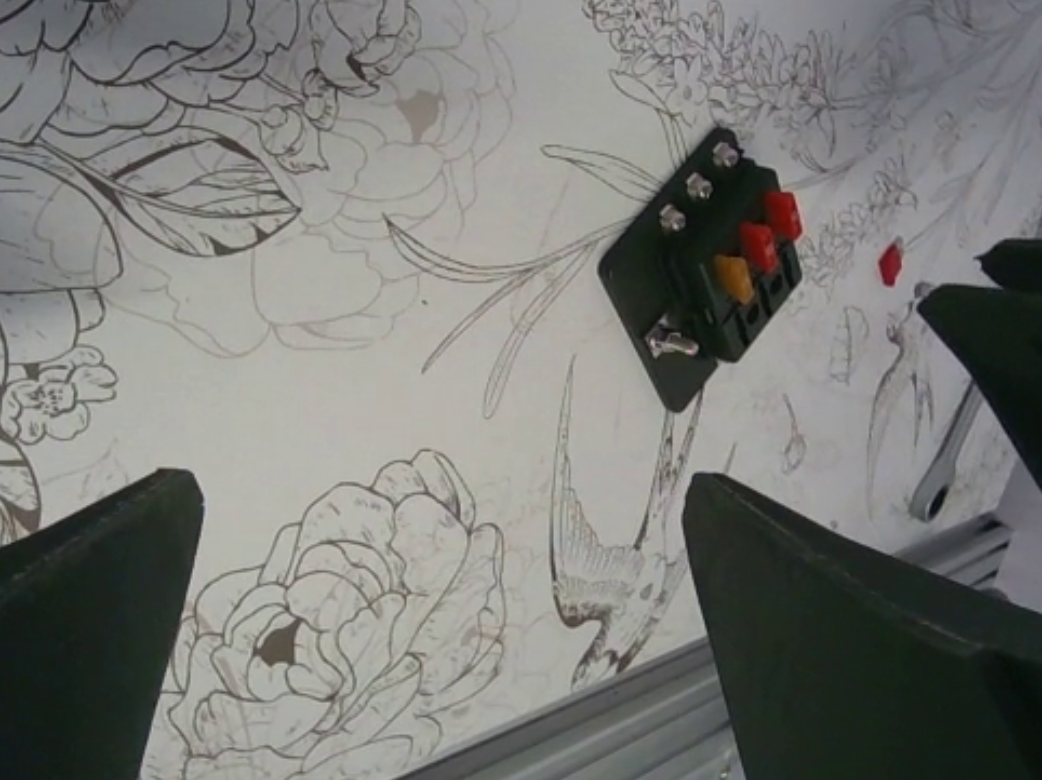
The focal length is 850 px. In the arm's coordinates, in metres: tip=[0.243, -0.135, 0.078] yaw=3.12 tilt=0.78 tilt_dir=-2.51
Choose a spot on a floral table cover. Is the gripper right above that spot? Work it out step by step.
Floral table cover: pixel (232, 171)
Spot straight below the gripper: (226, 356)
Error right in the picture: about 0.006 m
Error up in the picture: about 0.043 m
Picture right, in the arm's axes = (cos(yaw), sin(yaw)) = (cos(3.12), sin(3.12)) = (-1.000, 0.022)
Picture up, in the arm's axes = (-sin(yaw), cos(yaw)) = (-0.022, -1.000)
Move = error right * picture right + error up * picture up = 0.006 * (-1.000, 0.022) + 0.043 * (-0.022, -1.000) = (-0.007, -0.043) m
New position = tip + move = (0.243, -0.135) + (-0.007, -0.043) = (0.236, -0.178) m
Distance to move = sqrt((-0.007)^2 + (-0.043)^2) = 0.044 m
Lined up (within 0.02 m)? 0.044 >= 0.02, so no
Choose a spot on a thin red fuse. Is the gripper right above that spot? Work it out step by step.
Thin red fuse: pixel (755, 236)
Spot straight below the gripper: (226, 356)
Error right in the picture: about 0.174 m
Error up in the picture: about 0.006 m
Picture right, in the arm's axes = (cos(yaw), sin(yaw)) = (cos(3.12), sin(3.12)) = (-1.000, 0.022)
Picture up, in the arm's axes = (-sin(yaw), cos(yaw)) = (-0.022, -1.000)
Move = error right * picture right + error up * picture up = 0.174 * (-1.000, 0.022) + 0.006 * (-0.022, -1.000) = (-0.174, -0.002) m
New position = tip + move = (0.243, -0.135) + (-0.174, -0.002) = (0.069, -0.137) m
Distance to move = sqrt((-0.174)^2 + (-0.002)^2) = 0.174 m
Lined up (within 0.02 m)? 0.174 >= 0.02, so no
